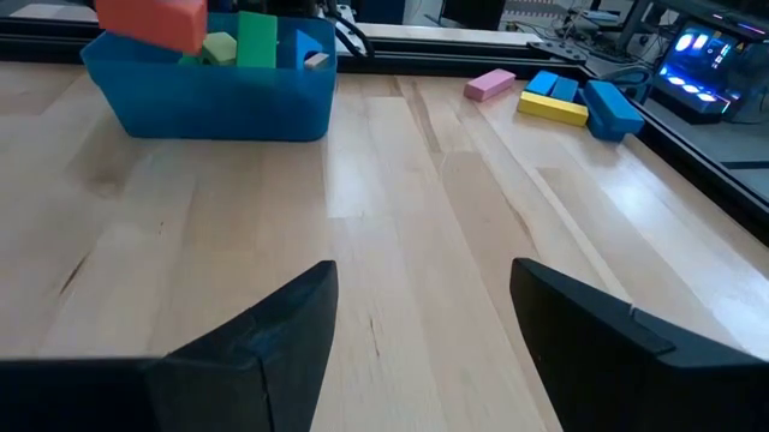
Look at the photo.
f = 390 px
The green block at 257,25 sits 27.8 cm from the gripper's fingertips.
